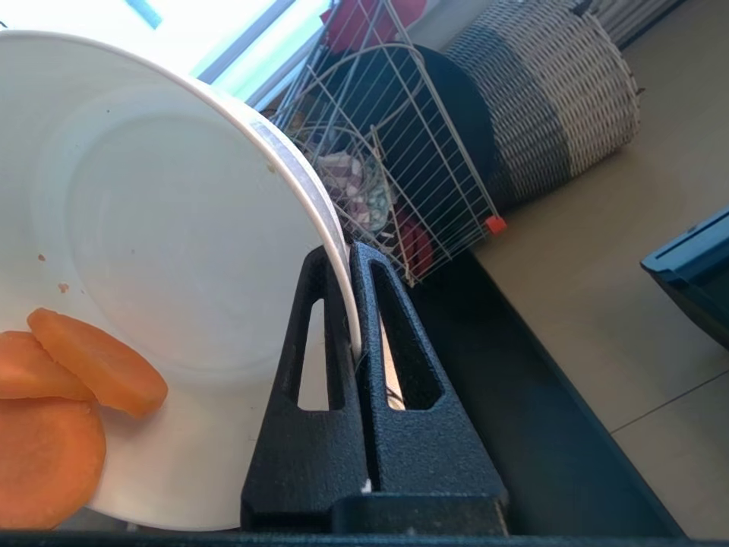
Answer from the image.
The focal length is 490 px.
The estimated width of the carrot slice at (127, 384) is 0.8 in.
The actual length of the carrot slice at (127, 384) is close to 1.9 in.
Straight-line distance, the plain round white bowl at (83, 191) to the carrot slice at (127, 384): 2.6 in.
